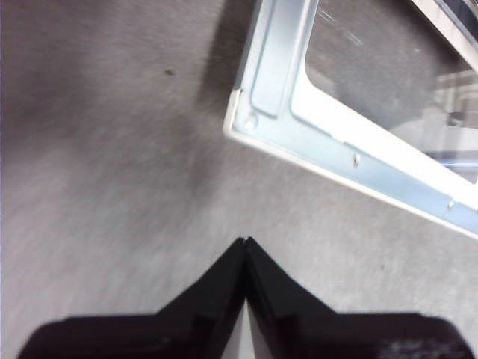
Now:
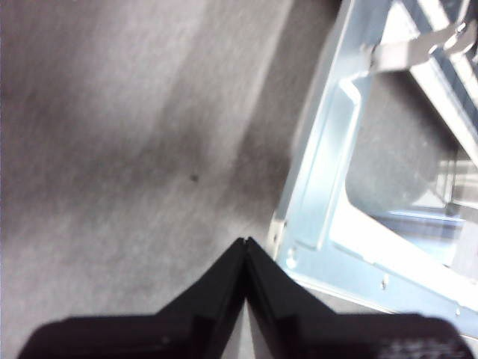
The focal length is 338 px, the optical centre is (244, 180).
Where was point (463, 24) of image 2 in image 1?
out of view
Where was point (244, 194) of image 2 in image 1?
[220, 91]
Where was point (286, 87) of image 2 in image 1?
out of view
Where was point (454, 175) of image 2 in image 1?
[457, 87]
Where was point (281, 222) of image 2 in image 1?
[238, 89]
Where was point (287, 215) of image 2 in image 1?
[243, 82]
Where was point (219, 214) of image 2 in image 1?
[198, 107]
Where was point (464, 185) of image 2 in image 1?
[468, 97]
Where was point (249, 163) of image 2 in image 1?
[222, 62]
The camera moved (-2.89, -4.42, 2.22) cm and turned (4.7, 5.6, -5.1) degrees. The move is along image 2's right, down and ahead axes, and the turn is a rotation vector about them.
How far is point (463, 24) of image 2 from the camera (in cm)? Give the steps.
Match in image 1: out of view, so can't triangulate
Depth by eye ≈ 17.5 cm
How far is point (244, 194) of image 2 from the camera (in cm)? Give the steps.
Match in image 1: (220, 91)
Lens distortion: small
Corrected for the turn = (220, 91) rotated by (-4.7, -5.6, 5.1) degrees = (194, 116)
Shift in y = 116 − 194 = -78 px
Pixels from centre = 116 − 180 = -64 px
Depth = (focal length × move down − pixels from centre × move ahead) / shift = (338 × (-4.42) − (-64) × 2.22) / (-78) = (-1493.96 − (-142.08)) / (-78) = -1351.88 / (-78) = 17.3 cm
